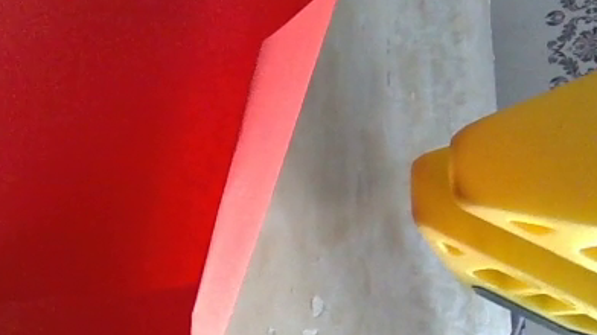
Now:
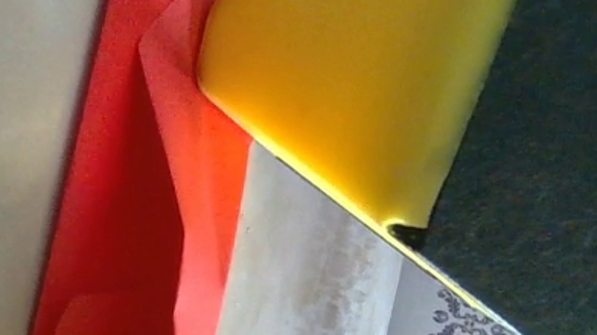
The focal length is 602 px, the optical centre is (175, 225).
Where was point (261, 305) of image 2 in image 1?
[270, 252]
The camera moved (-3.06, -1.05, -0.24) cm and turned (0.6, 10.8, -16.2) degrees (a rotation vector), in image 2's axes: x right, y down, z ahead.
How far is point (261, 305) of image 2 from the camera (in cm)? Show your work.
Match in image 1: (270, 252)
Lens distortion: small
With the camera's turn undone = (270, 252) rotated by (-0.6, -10.8, 16.2) degrees = (145, 267)
Parallax in x = 145 - 261 = -116 px
Pixels from centre = 145 - 175 = -30 px
Depth = (focal length * move right - pixels from centre * move ahead) / parallax = (602 * (-3.06) - (-30) * (-0.24)) / (-116) = (-1842.12 - 7.2) / (-116) = -1849.32 / (-116) = 15.9 cm
